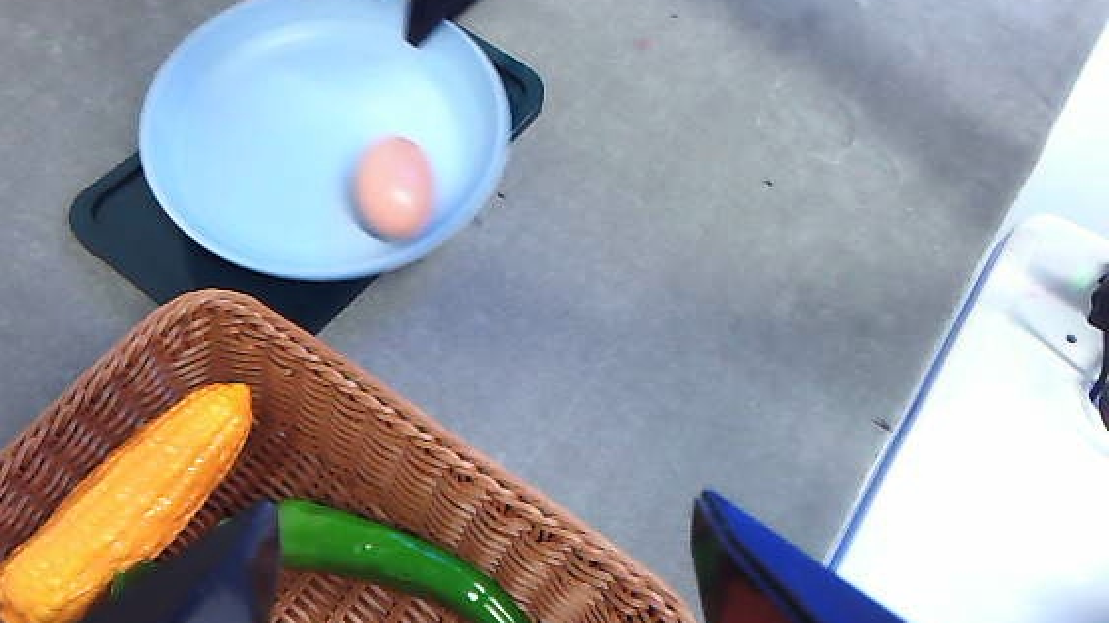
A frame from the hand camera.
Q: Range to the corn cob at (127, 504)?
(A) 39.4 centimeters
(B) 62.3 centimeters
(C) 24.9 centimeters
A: A
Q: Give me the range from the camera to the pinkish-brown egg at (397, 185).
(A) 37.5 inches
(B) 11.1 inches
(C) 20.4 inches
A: C
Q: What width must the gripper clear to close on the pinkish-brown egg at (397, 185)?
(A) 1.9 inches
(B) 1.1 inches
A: A
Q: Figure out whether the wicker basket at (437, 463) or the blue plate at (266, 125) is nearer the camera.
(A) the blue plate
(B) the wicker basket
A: B
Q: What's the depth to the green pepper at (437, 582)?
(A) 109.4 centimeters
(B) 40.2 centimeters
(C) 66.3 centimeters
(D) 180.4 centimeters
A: B
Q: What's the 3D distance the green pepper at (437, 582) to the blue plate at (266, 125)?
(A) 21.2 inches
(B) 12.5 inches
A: B
